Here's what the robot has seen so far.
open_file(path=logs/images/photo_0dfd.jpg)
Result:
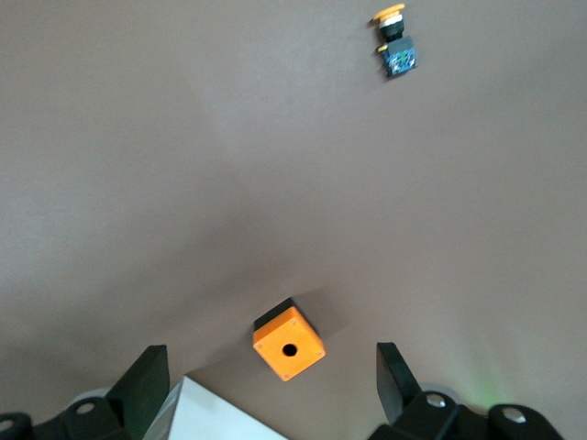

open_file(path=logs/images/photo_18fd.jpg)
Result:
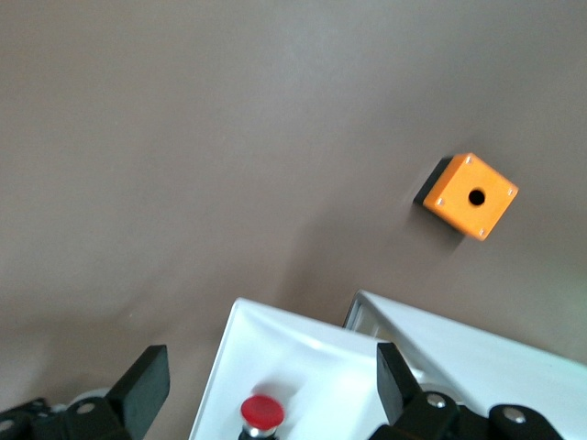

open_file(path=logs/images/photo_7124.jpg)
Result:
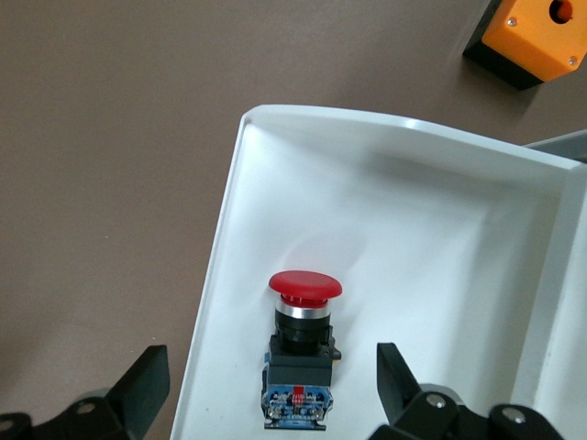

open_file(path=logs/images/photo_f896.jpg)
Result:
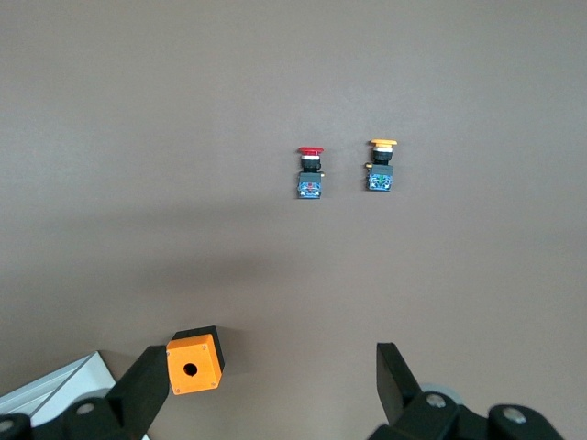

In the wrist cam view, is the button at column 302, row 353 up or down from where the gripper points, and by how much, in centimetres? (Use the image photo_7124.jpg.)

1.0cm down

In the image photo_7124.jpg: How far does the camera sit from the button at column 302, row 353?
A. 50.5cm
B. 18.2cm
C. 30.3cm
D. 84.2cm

B. 18.2cm

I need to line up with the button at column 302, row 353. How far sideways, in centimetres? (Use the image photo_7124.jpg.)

1.4cm to the right

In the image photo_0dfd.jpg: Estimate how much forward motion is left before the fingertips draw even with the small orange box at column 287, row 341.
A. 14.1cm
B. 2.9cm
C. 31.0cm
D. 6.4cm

C. 31.0cm

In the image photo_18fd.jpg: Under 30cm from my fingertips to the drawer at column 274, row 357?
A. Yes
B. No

A. Yes

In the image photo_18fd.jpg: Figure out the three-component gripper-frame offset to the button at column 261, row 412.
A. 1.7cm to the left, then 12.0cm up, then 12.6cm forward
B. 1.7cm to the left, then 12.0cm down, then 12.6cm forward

B. 1.7cm to the left, then 12.0cm down, then 12.6cm forward

